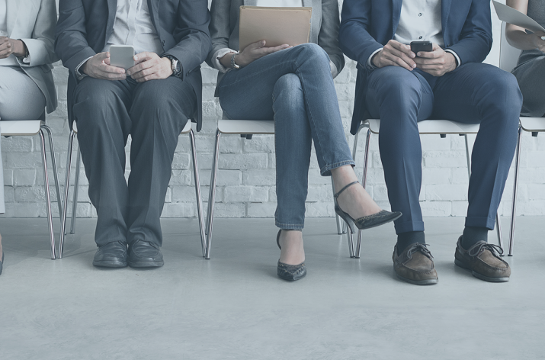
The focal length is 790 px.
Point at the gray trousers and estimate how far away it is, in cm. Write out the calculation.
Position in the image: (146, 150)
Endpoints: (123, 240), (134, 81)
Span in the image = √((134 − 123)² + (240 − 81)²) = 159 px
True span ≈ 48.2 cm
Depth = focal length × true span ÷ span in the image = 790 × 48.2 ÷ 159 = 239.5 cm
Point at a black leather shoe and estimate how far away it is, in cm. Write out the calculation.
Position in the image: (290, 268)
Endpoints: (276, 236), (296, 279)
Span in the image = √((296 − 276)² + (279 − 236)²) = 47 px
True span ≈ 13.7 cm
Depth = focal length × true span ÷ span in the image = 790 × 13.7 ÷ 47 = 230.3 cm
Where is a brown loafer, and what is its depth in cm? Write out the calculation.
Position in the image: (483, 261)
Endpoints: (456, 248), (510, 274)
Span in the image = √((510 − 456)² + (274 − 248)²) = 60 px
True span ≈ 17.4 cm
Depth = focal length × true span ÷ span in the image = 790 × 17.4 ÷ 60 = 229.1 cm
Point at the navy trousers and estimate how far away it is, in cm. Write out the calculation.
Position in the image: (453, 104)
Endpoints: (425, 72), (472, 225)
Span in the image = √((472 − 425)² + (225 − 72)²) = 160 px
True span ≈ 46.9 cm
Depth = focal length × true span ÷ span in the image = 790 × 46.9 ÷ 160 = 231.6 cm
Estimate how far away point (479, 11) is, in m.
2.628
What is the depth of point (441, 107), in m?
2.516
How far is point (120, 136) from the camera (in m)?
2.430
